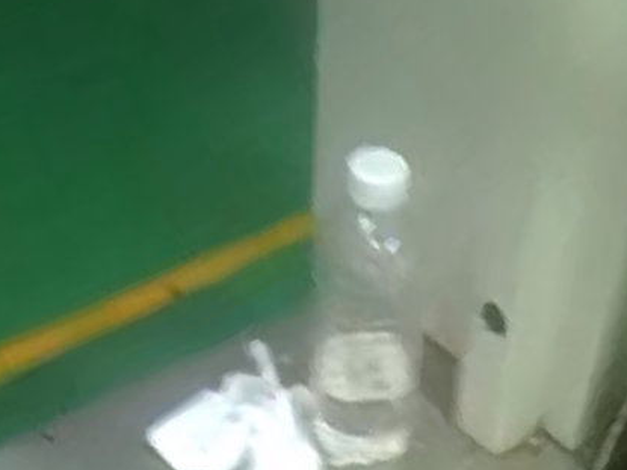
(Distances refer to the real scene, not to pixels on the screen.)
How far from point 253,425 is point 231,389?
3.0 centimetres

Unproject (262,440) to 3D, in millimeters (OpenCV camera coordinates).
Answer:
(-31, 124, 698)

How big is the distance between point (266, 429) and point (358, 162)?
0.199 meters

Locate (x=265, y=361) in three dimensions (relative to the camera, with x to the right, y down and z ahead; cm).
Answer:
(-3.1, 8.3, 75.8)

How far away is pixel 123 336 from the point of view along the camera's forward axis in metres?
1.787

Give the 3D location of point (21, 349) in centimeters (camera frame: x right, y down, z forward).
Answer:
(-44.5, 17.7, 179.8)

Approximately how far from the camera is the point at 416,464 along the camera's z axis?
0.699 metres

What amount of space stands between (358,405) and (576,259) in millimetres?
154

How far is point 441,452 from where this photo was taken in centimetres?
70.1

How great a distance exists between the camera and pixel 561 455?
71.5 centimetres

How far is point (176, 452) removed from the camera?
27.42 inches

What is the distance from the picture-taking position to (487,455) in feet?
2.310

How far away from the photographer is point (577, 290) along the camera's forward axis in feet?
2.119

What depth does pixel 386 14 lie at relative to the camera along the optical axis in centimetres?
89.0

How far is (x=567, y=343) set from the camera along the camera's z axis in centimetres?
67.1
